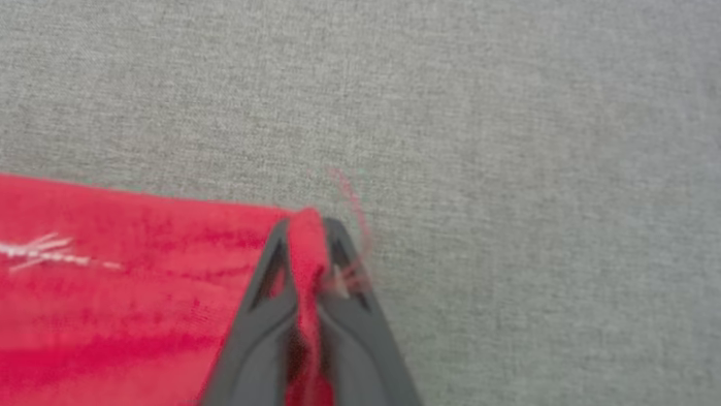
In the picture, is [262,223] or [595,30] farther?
[595,30]

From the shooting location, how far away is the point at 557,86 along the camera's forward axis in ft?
0.640

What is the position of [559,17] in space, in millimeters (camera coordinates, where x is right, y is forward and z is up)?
(79, 210, 74)

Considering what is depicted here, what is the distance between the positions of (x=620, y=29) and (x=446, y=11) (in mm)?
71

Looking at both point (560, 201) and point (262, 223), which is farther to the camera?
point (560, 201)

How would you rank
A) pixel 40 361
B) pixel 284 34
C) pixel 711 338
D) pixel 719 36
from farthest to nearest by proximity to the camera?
1. pixel 719 36
2. pixel 284 34
3. pixel 711 338
4. pixel 40 361

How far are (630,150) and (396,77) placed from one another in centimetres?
8.7

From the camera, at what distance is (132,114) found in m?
0.169

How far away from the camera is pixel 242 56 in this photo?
0.184 metres

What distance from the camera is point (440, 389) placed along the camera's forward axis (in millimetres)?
148

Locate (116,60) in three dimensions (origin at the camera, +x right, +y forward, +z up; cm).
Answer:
(-9.0, 17.7, 5.3)

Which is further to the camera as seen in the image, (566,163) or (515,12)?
(515,12)

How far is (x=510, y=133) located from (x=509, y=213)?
3.1cm

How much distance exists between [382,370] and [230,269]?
0.080 meters

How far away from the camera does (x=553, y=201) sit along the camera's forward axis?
6.92 inches

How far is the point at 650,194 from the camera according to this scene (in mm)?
182

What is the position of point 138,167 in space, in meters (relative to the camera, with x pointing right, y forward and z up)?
(-0.074, 0.161, 0.012)

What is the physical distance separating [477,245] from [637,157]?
2.78 inches

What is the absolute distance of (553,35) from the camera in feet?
0.673

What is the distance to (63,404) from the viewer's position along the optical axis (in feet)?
0.418

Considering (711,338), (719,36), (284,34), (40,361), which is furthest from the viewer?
(719,36)

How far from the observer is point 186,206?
149mm

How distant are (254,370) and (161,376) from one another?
0.232 feet
